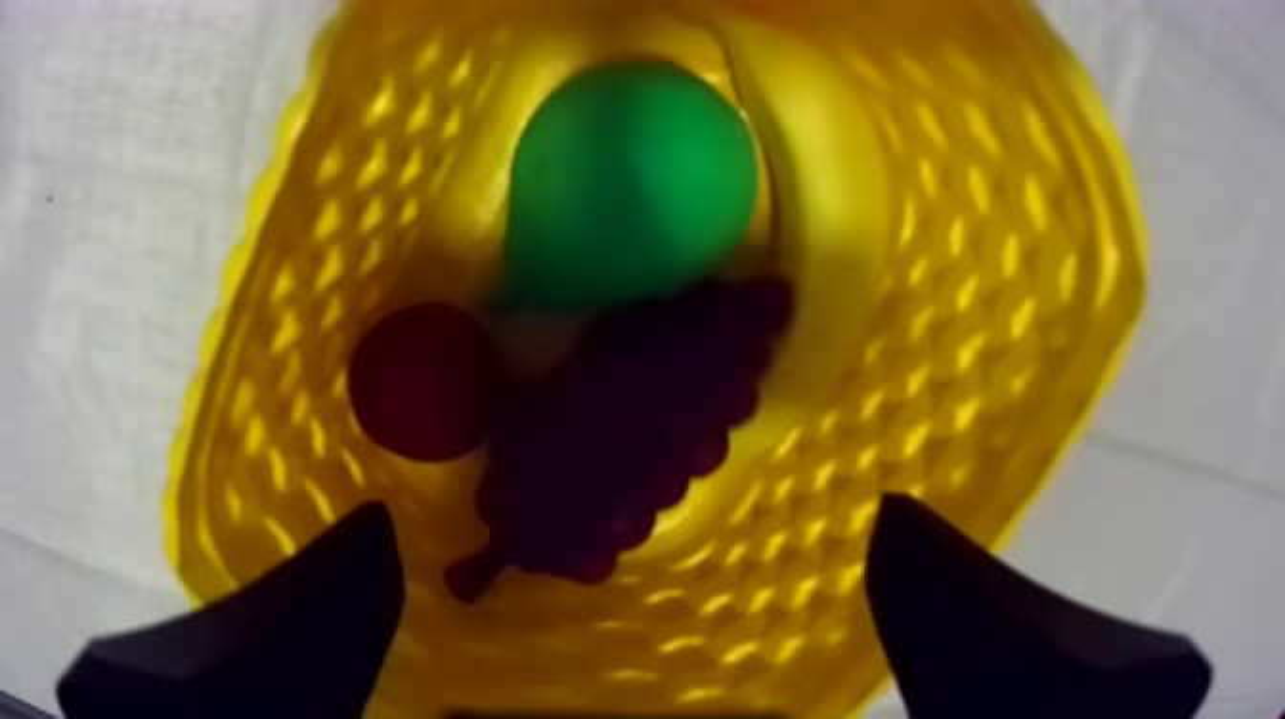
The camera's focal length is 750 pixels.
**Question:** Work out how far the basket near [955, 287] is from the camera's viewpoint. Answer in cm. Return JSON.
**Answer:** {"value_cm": 20.5}

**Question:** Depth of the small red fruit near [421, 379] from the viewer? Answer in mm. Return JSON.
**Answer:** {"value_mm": 197}

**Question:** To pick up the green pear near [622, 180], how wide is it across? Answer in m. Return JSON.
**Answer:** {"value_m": 0.065}

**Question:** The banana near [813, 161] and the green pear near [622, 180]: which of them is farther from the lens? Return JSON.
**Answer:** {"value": "banana"}

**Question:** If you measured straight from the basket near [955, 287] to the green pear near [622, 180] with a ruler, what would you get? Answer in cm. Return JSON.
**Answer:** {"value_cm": 10.2}

